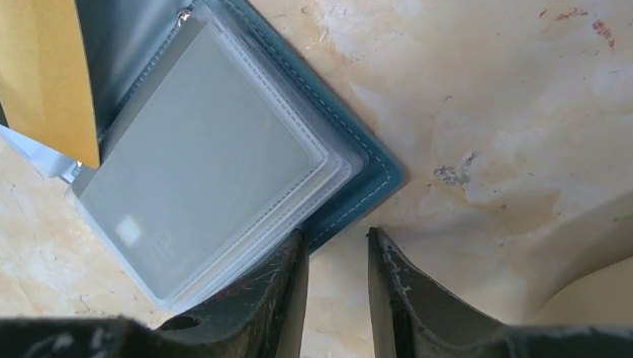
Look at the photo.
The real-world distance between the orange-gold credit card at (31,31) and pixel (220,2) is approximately 0.05 meters.
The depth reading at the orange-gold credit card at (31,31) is 0.12 meters.
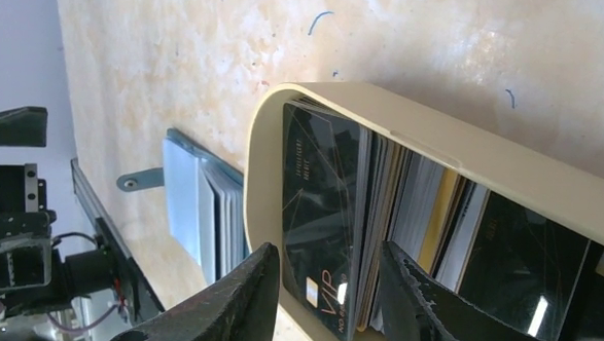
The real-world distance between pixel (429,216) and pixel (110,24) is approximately 0.49 meters.
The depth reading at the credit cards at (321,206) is 0.17 meters.
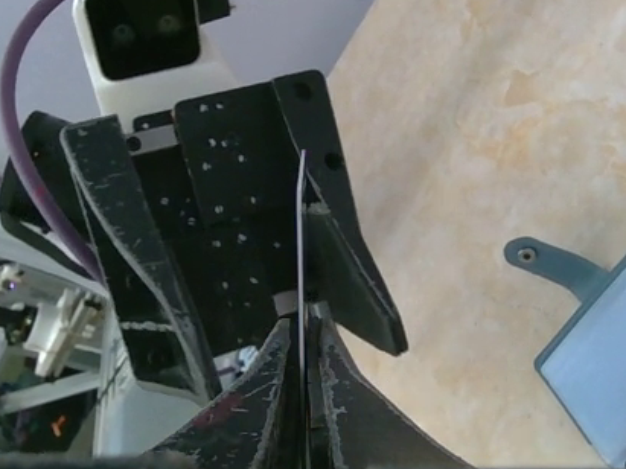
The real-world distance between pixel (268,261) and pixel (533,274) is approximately 0.19 meters.
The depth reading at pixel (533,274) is 0.39 meters.
